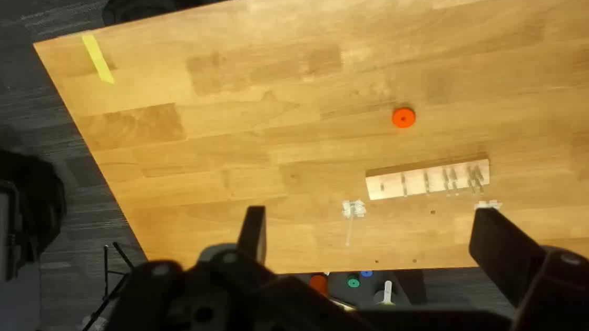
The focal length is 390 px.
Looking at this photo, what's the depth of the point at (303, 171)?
30 in

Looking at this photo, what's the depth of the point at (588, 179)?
27 in

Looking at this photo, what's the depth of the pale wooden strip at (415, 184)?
29 in

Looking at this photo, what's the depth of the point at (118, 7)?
47 in

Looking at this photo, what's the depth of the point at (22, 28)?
60 in

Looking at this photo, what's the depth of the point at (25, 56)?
62 in

